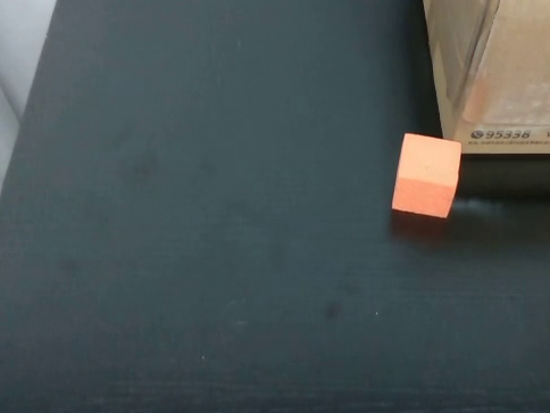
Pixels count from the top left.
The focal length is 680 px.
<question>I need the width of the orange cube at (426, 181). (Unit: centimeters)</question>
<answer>3.7 cm.</answer>
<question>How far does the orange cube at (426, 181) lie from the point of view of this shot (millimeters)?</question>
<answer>421 mm.</answer>
